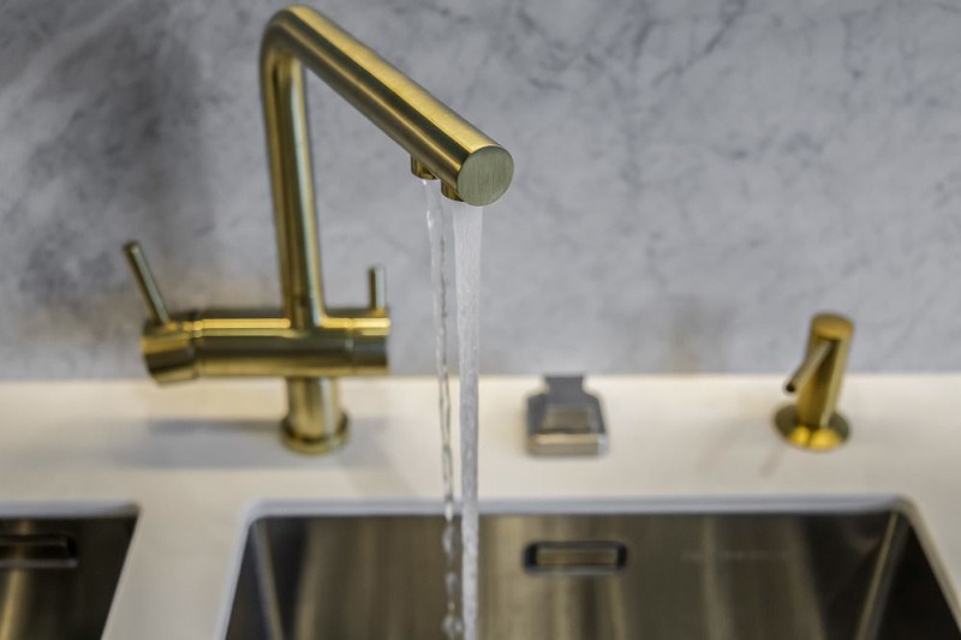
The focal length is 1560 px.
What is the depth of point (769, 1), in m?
1.042
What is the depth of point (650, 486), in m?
1.107
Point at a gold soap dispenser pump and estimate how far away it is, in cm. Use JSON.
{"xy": [818, 388], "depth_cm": 112.8}
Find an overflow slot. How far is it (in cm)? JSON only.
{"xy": [575, 557], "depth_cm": 112.3}
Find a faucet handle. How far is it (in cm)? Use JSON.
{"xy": [147, 282], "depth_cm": 106.5}
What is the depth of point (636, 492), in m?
1.101
